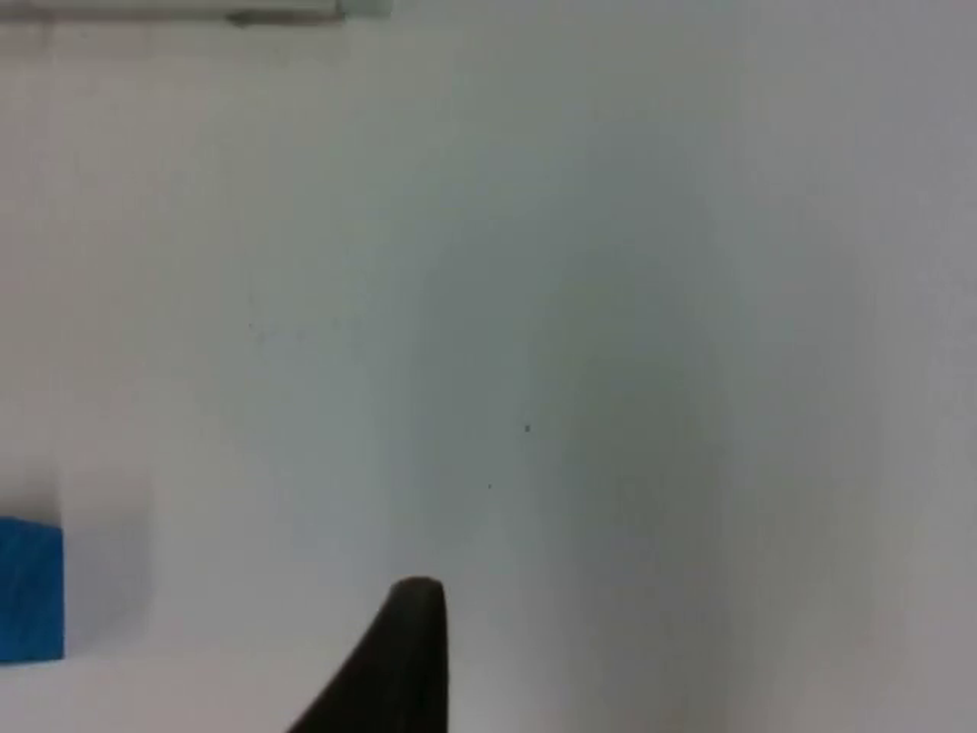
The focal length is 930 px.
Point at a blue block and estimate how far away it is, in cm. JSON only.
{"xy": [29, 588], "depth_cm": 33.1}
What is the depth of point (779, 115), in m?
0.398
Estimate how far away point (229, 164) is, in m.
0.401
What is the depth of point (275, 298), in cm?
38.4
